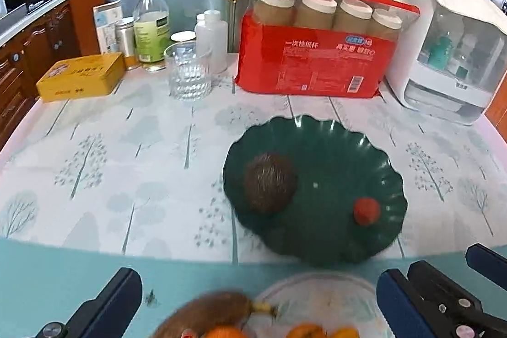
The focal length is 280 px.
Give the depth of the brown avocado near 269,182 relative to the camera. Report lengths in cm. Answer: 30.3cm
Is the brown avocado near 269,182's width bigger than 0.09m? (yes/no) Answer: no
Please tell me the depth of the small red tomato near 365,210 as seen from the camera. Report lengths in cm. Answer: 31.8cm
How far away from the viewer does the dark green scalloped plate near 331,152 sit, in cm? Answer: 40.3cm
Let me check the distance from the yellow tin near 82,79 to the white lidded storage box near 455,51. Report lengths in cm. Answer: 74.7cm
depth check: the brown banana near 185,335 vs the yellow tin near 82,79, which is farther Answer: the yellow tin
